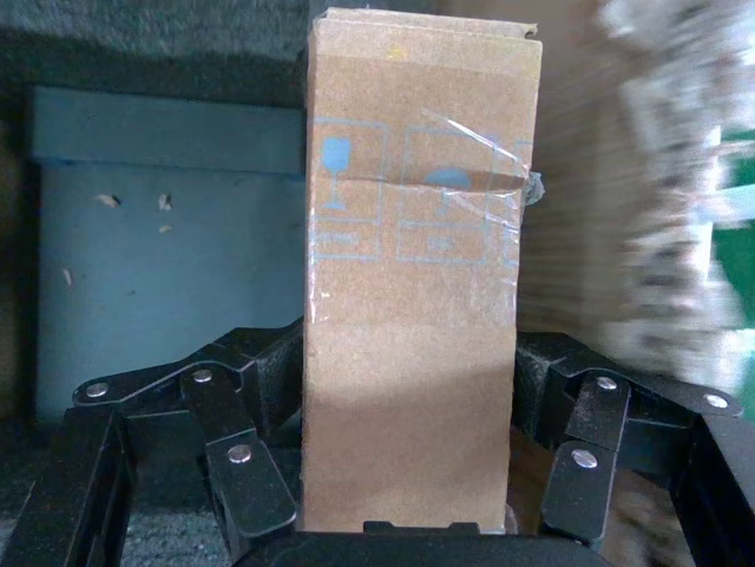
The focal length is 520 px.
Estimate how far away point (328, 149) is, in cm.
11.4
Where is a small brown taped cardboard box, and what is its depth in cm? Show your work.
Location: (422, 88)
Opposite edges: (308, 268), (516, 278)
Span in pixels = sqrt((516 - 308)^2 + (278 - 268)^2) = 208 px
Actual span: about 4.9 cm
Depth = focal length * actual span / span in pixels = 520 * 4.9 / 208 = 12.2 cm
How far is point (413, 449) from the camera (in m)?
0.124
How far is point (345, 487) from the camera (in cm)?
12.4
